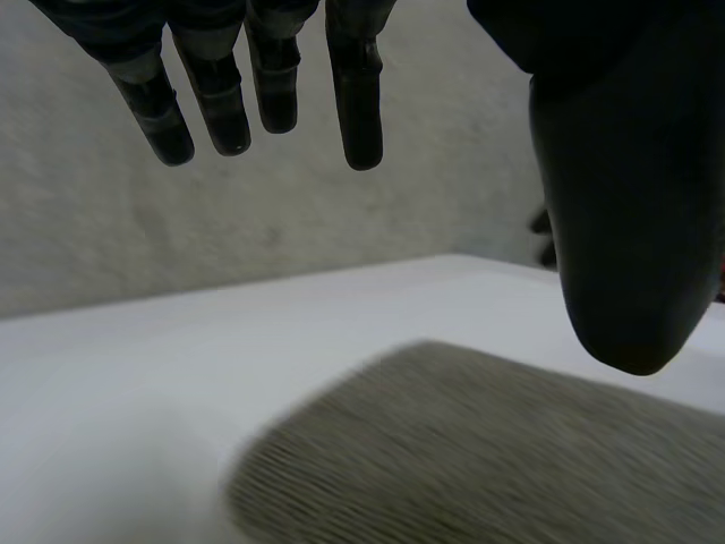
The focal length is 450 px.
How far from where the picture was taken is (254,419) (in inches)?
12.76

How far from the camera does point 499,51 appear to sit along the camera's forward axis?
963mm

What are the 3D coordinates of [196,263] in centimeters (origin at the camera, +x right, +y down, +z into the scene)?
(-24.1, -1.8, 64.0)

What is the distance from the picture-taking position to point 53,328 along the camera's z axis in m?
0.489

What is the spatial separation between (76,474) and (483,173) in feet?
3.069

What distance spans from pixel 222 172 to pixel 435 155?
44.9cm

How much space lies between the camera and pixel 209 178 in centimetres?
62.8

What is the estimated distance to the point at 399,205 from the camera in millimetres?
867

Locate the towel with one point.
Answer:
(497,452)

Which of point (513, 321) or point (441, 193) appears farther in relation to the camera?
point (441, 193)

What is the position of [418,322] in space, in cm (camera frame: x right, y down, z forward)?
(6.6, 5.6, 53.3)

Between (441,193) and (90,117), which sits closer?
(90,117)

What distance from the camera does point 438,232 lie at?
0.953 m

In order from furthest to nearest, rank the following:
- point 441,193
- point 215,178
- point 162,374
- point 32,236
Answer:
point 441,193
point 215,178
point 32,236
point 162,374

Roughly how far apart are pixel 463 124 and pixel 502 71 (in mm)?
170

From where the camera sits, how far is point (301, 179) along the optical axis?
0.721 metres

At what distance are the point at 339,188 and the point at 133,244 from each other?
34.0 cm

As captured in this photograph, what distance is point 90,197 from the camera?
0.542 m
